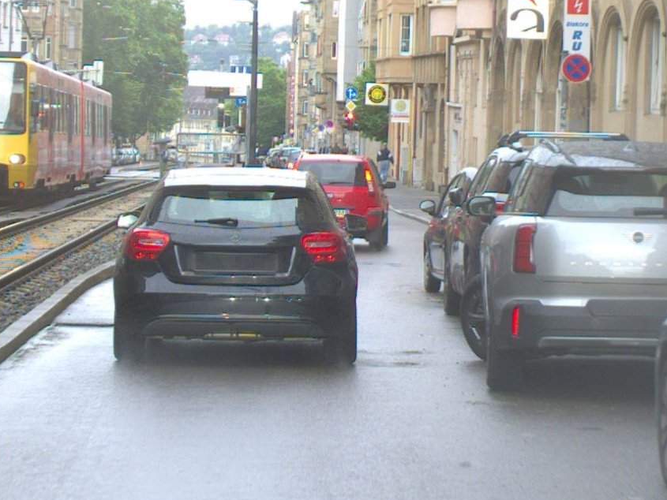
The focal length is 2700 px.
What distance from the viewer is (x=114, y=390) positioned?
18.6 metres

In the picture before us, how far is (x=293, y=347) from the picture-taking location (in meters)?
18.8

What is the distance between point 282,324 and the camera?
732 inches

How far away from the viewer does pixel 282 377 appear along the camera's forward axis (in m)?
18.5

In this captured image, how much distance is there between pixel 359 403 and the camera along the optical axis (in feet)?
54.2

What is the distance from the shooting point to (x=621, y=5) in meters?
51.7

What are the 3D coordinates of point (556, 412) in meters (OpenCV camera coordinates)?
(1.38, 1.00, 16.88)

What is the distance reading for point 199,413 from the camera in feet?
51.1

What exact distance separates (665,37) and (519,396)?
29455 mm

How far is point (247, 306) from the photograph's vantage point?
61.2 feet

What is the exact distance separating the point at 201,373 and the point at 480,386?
207 centimetres

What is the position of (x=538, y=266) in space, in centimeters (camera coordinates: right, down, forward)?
(129, 11, 1699)

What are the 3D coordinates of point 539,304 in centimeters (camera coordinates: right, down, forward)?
(129, 34, 1700)

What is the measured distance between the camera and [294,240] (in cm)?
1880
